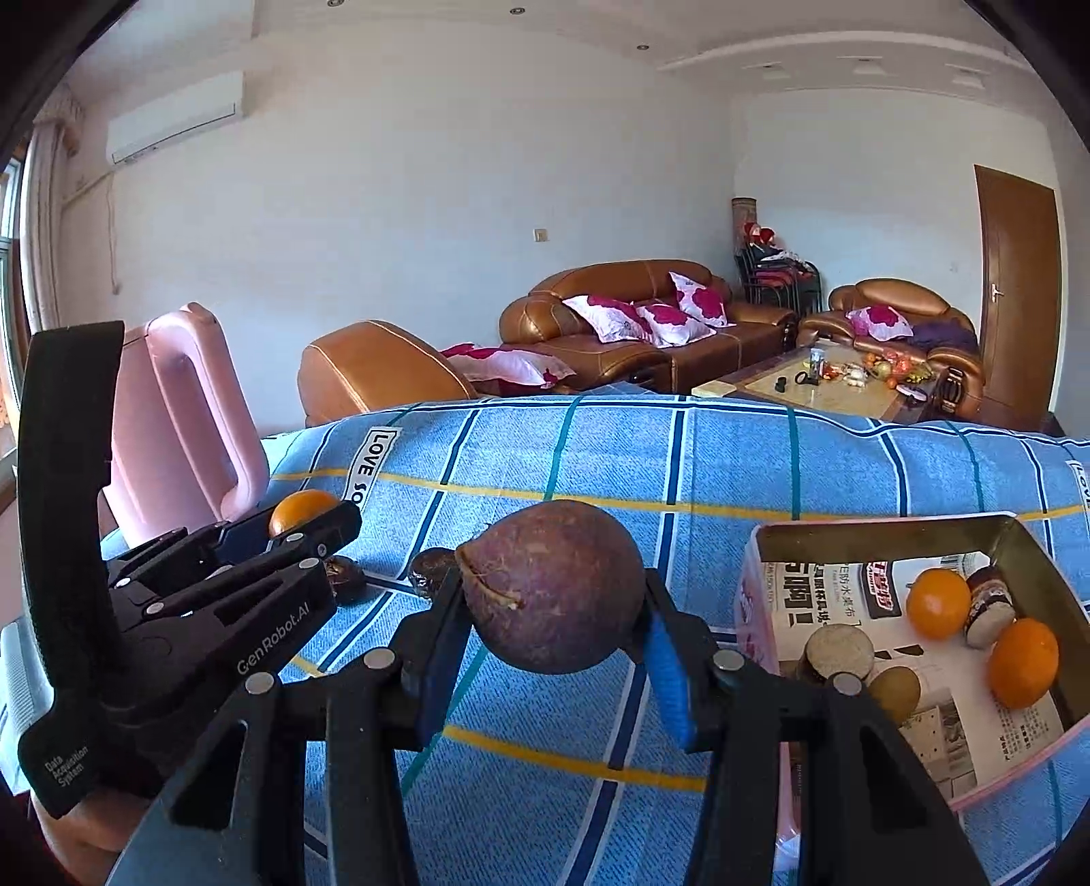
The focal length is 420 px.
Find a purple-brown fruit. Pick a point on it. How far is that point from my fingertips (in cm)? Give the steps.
Where the fingertips would meet: at (552, 584), depth ≈ 12.9 cm
Purple-brown fruit: at (554, 585), depth ≈ 8.9 cm
Ahead = object depth - fingertip depth = 8.9 - 12.9 = -4.0 cm
Right of the fingertips ≈ 0.0 cm
Down from the fingertips ≈ -1.1 cm
Total distance = √(ahead² + right² + down²) = √((-4.0)² + 0.0² + (-1.1)²) = 4.1 cm
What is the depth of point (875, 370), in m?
1.348
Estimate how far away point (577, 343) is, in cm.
204.7
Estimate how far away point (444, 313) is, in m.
2.224
